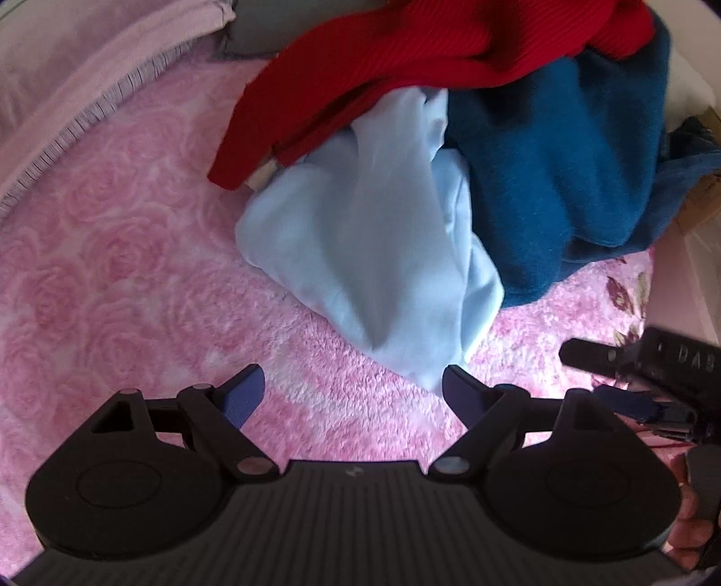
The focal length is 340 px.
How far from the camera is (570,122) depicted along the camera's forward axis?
0.243m

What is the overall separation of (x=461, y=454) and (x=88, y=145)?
24.16 inches

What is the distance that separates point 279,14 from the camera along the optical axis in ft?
1.308

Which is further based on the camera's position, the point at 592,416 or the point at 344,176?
the point at 344,176

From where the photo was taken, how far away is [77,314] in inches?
11.53

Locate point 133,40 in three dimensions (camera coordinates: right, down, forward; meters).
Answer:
(-0.335, -0.378, 0.319)

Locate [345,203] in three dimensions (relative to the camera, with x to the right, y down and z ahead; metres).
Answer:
(-0.006, -0.073, 0.283)

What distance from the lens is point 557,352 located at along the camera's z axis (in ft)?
1.009

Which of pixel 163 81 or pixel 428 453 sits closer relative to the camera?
pixel 428 453

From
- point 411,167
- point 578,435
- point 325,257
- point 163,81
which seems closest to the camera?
point 578,435

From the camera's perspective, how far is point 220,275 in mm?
325

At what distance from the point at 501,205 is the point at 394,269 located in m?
0.126

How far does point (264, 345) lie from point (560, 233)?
0.313 meters

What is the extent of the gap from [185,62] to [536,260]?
64.9cm

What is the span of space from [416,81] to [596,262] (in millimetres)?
317

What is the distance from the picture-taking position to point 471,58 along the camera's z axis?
25.4cm

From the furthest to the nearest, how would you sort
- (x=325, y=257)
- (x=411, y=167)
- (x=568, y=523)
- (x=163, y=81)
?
(x=163, y=81)
(x=325, y=257)
(x=411, y=167)
(x=568, y=523)

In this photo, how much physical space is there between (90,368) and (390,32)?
45.5 centimetres

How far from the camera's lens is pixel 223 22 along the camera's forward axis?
408 millimetres

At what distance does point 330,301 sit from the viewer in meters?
0.275

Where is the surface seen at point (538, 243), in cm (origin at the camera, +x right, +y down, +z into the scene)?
(18.1, -4.5, 29.1)

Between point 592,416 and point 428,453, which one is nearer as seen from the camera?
point 592,416

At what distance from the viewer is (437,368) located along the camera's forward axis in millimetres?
255
